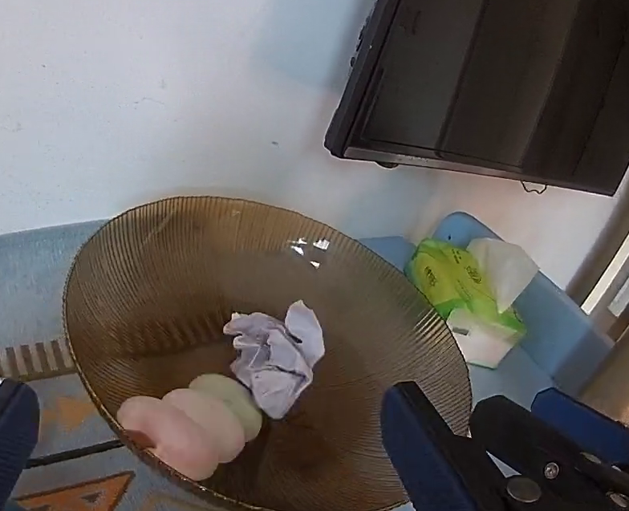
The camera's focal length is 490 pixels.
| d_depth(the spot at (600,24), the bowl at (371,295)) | 7 centimetres |
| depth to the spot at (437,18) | 30 centimetres |
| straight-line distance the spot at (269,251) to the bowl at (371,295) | 9 centimetres |
